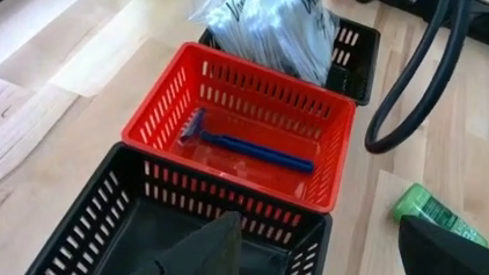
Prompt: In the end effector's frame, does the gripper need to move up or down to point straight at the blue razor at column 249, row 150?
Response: down

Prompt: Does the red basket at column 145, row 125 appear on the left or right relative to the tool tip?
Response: left

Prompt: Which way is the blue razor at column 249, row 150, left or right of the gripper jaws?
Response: left

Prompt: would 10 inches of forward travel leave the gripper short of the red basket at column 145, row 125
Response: No

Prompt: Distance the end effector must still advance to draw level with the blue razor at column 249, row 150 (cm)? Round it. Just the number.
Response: 21

